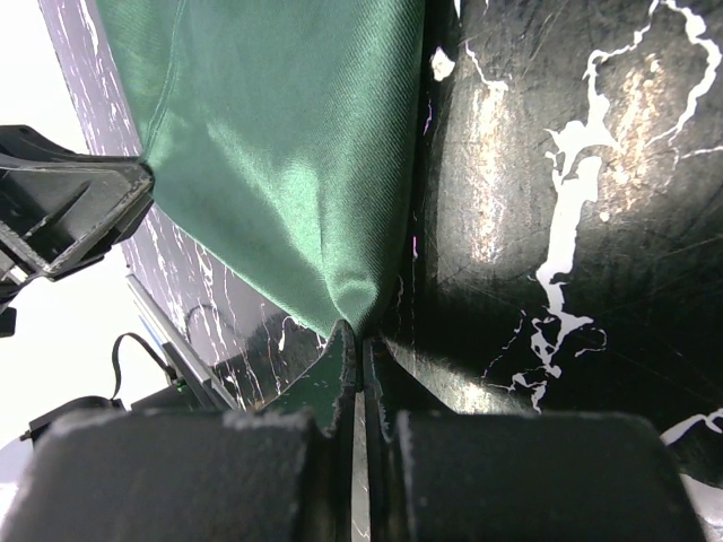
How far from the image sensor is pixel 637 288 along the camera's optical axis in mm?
80

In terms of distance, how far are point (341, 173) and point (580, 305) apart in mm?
68

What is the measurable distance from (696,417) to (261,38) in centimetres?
14.6

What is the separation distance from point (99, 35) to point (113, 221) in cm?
16.1

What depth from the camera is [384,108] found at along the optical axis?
0.10m

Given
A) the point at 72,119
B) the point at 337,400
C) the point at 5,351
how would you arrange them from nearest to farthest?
the point at 337,400 < the point at 72,119 < the point at 5,351

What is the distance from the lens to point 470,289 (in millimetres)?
114

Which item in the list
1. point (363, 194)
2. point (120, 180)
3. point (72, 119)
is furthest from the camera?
point (72, 119)

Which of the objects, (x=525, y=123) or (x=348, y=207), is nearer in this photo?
(x=525, y=123)

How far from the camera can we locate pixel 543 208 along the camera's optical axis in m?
0.09

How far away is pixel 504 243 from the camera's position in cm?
10.0

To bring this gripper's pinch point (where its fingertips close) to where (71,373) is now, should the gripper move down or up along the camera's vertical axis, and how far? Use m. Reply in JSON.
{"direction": "down", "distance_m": 0.136}

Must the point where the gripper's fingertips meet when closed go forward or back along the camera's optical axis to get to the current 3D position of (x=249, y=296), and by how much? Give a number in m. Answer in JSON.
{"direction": "forward", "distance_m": 0.105}

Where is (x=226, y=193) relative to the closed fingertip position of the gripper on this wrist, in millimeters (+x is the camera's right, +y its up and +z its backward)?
(-59, 55, -42)

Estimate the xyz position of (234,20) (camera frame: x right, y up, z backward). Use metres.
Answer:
(-0.043, 0.084, -0.145)

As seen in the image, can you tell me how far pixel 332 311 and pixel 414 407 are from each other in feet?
0.26

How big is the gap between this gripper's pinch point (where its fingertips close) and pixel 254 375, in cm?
17.5

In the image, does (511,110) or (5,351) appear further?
(5,351)

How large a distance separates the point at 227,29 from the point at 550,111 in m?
0.12

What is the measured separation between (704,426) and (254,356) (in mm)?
246

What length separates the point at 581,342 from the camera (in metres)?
0.09

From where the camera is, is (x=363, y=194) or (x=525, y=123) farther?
(x=363, y=194)

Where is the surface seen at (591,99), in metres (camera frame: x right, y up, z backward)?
(0.039, 0.030, -0.075)

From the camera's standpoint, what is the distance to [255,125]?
0.15 m

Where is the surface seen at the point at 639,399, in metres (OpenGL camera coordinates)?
(0.054, -0.024, -0.087)

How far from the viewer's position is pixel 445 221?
0.369 feet

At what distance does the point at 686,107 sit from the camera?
6.5 cm
